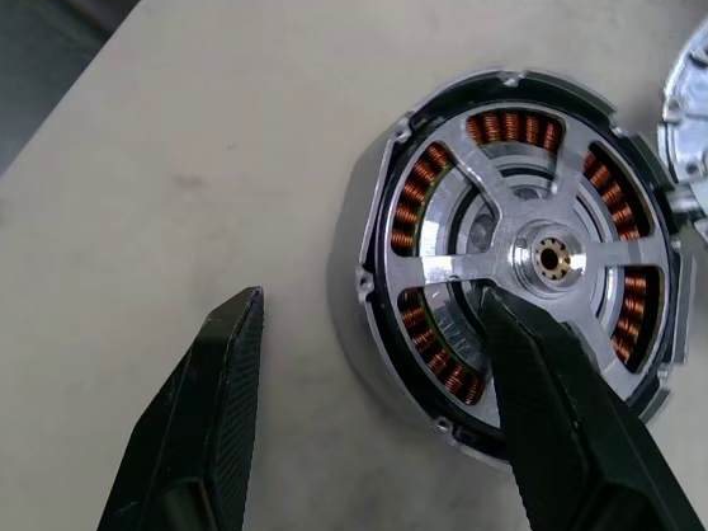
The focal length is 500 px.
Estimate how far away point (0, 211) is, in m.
0.094
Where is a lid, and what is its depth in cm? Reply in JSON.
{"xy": [694, 130], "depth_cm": 11.5}
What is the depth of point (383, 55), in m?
0.126
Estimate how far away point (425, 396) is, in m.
0.097
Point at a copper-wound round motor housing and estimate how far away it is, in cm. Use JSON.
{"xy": [508, 182], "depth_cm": 10.6}
